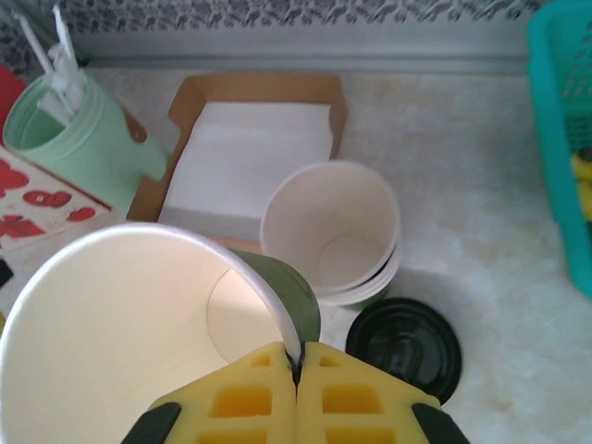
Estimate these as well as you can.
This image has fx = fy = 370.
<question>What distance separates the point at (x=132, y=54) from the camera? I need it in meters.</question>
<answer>0.636 m from the camera.</answer>
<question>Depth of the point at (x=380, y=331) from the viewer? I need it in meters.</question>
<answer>That's 0.317 m.</answer>
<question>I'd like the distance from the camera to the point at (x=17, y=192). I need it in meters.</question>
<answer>About 0.419 m from the camera.</answer>
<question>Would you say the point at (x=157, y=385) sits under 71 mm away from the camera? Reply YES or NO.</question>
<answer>NO</answer>
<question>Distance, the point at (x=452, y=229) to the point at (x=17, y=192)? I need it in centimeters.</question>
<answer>Roughly 48.5 cm.</answer>
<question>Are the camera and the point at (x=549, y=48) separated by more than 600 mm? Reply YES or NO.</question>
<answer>NO</answer>
